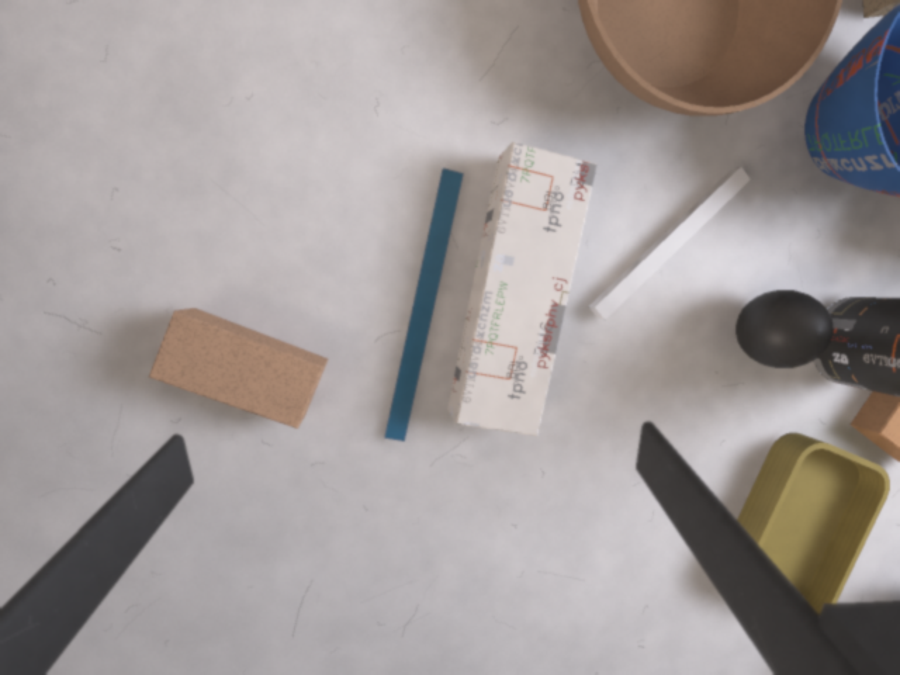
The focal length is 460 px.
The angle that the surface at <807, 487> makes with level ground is 0 deg.
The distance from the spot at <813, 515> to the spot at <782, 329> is 14.3cm.
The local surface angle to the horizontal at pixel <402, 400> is 0 deg.
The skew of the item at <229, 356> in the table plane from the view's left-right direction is 23 deg.
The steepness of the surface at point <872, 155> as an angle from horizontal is 78 deg.
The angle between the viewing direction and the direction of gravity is 11 deg.
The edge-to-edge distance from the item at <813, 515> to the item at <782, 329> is 5.2cm.
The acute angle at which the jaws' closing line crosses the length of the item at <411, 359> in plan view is 76 deg.
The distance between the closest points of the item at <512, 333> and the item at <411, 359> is 1.6cm.
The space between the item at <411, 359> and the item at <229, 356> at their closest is 3.6cm.
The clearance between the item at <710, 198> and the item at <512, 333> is 2.4cm.
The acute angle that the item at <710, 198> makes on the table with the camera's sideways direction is 43 deg.
